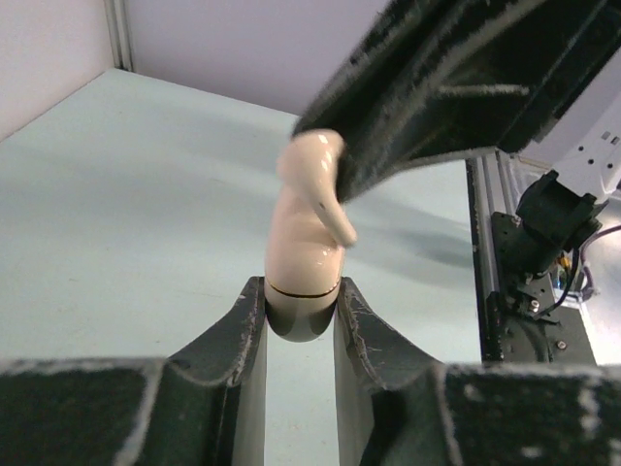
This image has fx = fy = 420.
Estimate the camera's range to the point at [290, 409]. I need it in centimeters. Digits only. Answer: 39.8
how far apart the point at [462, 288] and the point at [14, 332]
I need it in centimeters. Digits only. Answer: 51.0
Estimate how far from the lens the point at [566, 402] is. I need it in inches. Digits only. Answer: 1.4
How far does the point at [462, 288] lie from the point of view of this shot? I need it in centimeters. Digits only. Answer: 54.6
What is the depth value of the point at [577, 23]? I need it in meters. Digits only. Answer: 0.115
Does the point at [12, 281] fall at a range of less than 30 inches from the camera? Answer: Yes.
